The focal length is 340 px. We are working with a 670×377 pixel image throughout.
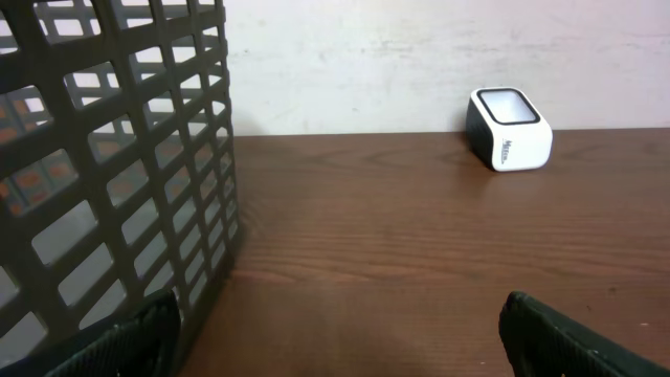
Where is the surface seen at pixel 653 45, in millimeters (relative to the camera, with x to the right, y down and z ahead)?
(494, -225, 527)

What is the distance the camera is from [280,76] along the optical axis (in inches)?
21.98

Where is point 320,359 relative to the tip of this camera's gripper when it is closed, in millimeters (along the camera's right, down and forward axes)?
(-12, 94, 159)

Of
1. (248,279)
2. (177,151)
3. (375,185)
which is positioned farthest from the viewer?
(375,185)

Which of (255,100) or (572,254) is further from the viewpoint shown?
(255,100)

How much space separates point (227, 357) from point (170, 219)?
12.3 centimetres

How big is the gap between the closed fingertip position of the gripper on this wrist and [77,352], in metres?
0.06

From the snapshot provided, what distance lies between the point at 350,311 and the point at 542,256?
8.11 inches

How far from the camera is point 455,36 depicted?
523 millimetres

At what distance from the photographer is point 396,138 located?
1.912 ft

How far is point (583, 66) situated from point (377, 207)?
434 millimetres

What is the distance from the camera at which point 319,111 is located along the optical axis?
0.59 m

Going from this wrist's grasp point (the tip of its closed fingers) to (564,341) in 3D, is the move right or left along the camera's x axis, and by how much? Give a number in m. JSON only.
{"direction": "right", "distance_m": 0.048}

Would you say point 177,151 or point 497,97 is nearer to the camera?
point 177,151

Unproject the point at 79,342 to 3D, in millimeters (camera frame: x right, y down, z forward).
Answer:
(-51, 30, 66)

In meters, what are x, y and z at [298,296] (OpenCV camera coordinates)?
(-0.035, 0.096, 0.304)

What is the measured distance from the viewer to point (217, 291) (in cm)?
31.0

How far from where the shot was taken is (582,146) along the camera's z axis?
548 millimetres

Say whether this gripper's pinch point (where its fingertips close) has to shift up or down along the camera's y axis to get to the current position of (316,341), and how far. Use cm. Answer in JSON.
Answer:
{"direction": "down", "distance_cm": 8.6}

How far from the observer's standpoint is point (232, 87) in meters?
0.57

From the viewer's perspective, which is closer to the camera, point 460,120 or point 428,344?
point 428,344

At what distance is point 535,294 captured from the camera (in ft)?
0.99

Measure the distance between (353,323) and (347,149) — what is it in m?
0.33

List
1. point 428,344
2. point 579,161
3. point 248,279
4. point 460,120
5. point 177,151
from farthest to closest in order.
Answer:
point 460,120 → point 579,161 → point 248,279 → point 428,344 → point 177,151

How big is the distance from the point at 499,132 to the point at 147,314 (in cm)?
47.0

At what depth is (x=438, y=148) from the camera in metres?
0.55

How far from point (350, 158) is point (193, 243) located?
0.32m
